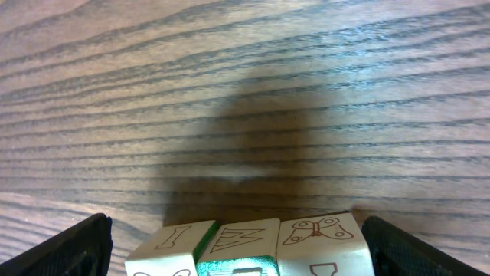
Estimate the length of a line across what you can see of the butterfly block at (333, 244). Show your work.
Actual size ~ 2.8 cm
Endpoints: (278, 244), (366, 244)
Size in pixels = 366 - 278 = 88 px
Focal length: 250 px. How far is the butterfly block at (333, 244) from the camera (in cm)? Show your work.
Depth = focal length * actual size / size in pixels = 250 * 2.8 / 88 = 8.0 cm
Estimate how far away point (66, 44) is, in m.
0.127
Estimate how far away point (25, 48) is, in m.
0.133
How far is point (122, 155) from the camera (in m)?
0.127
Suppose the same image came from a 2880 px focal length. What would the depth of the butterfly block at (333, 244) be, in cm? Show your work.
Depth = focal length * actual size / size in pixels = 2880 * 2.8 / 88 = 91.6 cm
